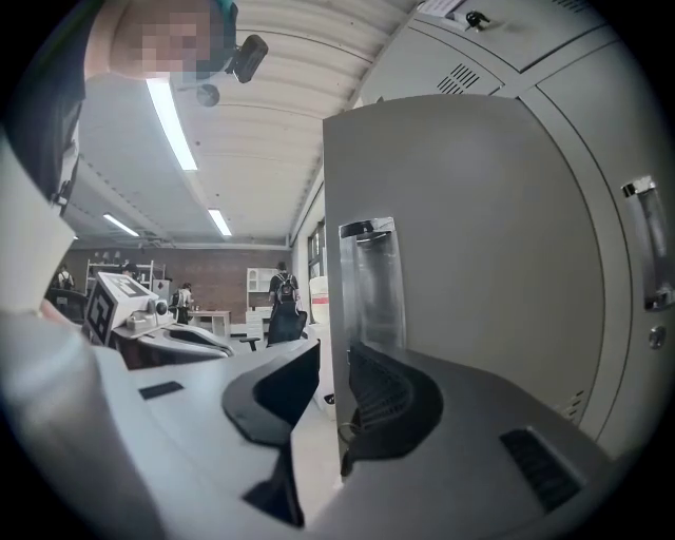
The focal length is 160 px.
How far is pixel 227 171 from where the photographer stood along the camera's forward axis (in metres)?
1.83

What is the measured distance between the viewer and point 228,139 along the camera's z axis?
134.8 centimetres

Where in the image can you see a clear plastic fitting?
(370, 285)

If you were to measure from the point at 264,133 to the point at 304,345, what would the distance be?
2.18m

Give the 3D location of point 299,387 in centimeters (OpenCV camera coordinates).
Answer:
(-2.1, 6.4, 7.1)

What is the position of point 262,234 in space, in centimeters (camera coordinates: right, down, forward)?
(-198.7, -82.5, 391.1)

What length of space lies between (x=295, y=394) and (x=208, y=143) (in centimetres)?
250.8

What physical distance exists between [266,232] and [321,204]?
2026 millimetres

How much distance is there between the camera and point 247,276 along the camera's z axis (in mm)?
3845

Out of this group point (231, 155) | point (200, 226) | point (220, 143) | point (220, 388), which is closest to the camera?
point (220, 388)

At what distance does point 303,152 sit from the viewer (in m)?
1.76

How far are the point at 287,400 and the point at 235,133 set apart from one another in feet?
7.52

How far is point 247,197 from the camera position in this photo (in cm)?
251.1

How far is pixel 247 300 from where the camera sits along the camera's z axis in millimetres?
3764

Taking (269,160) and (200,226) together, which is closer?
(269,160)

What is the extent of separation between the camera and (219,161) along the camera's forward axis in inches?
64.09

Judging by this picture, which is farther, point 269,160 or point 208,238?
point 208,238

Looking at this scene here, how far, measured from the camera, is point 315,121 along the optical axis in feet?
4.44
